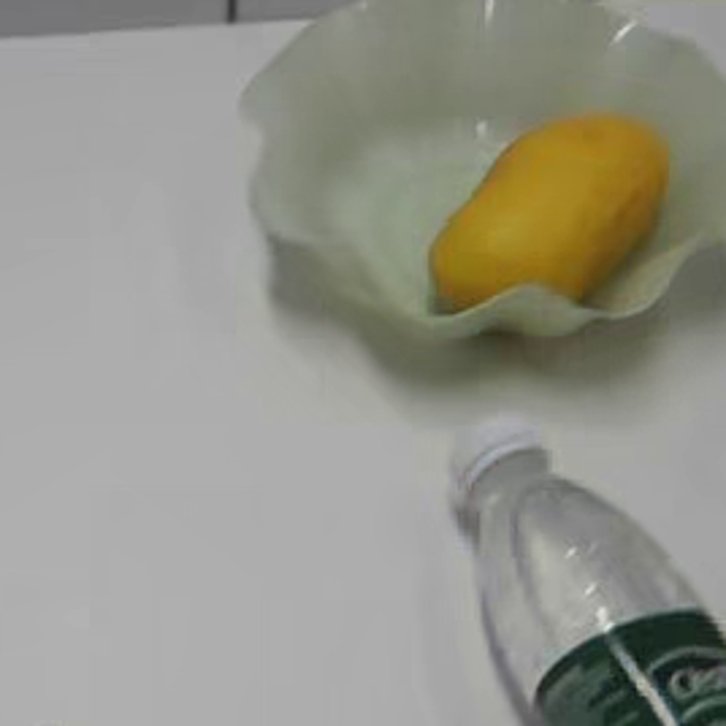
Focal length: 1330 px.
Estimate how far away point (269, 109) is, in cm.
55.1
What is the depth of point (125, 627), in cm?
43.8
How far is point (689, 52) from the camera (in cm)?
57.2
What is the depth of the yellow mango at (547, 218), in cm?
52.7
